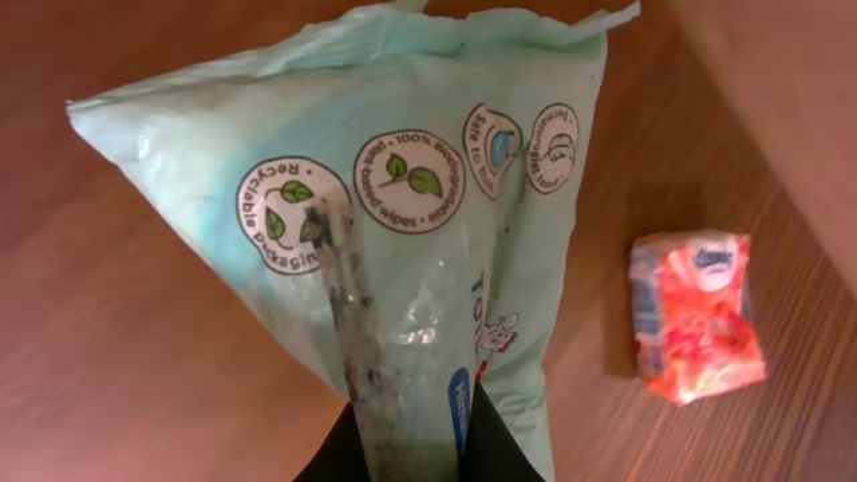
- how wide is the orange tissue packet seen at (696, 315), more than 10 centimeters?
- no
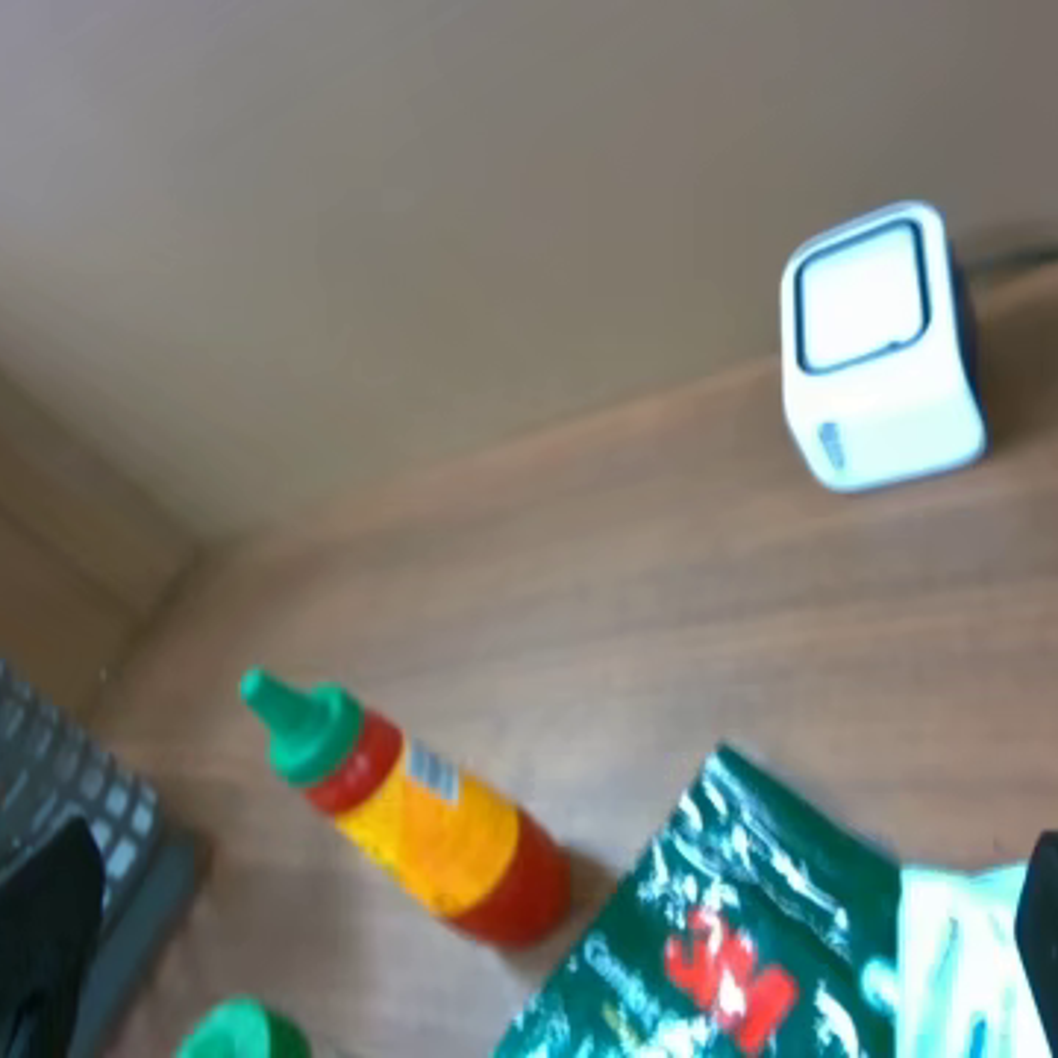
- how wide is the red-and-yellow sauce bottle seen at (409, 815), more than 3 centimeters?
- yes
